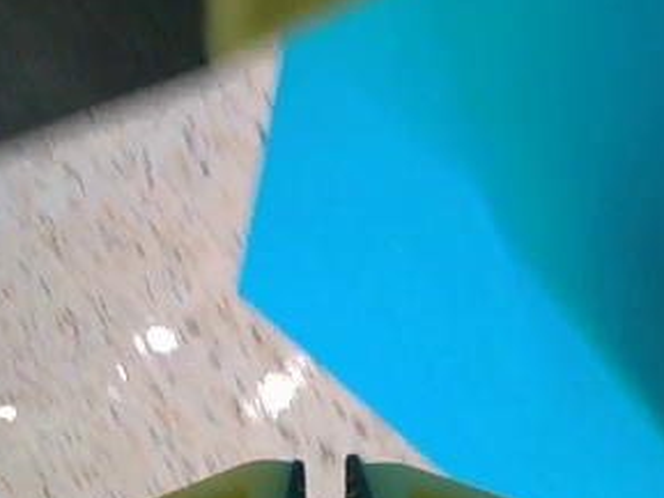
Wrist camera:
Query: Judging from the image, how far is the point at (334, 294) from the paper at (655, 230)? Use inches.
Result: Just about 2.3 inches.
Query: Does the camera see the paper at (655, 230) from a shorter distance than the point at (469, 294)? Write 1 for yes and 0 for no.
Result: 1
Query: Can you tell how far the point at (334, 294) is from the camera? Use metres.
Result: I'd estimate 0.151 metres.
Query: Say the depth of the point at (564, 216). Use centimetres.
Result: Its depth is about 11.4 centimetres.
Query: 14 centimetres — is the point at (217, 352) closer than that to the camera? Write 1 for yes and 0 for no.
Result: 0
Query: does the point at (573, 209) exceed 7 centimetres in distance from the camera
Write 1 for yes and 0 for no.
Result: 1
